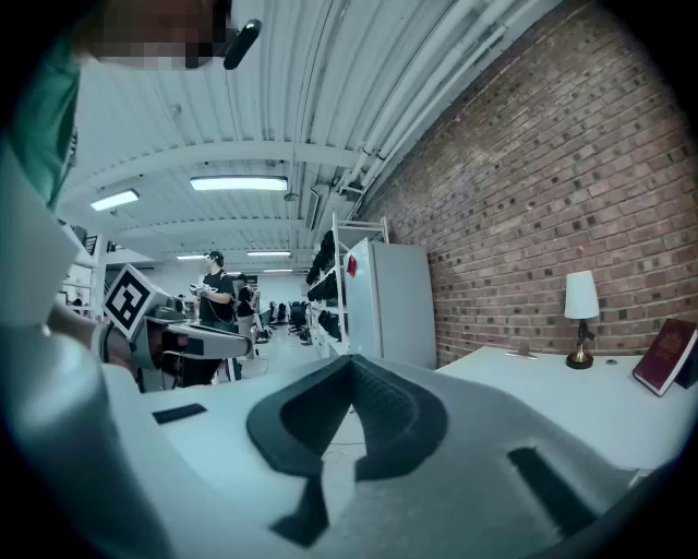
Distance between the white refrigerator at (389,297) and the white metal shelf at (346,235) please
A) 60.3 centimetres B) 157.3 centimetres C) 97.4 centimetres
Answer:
C
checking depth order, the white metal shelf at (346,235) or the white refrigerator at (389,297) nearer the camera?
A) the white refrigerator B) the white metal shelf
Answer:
A
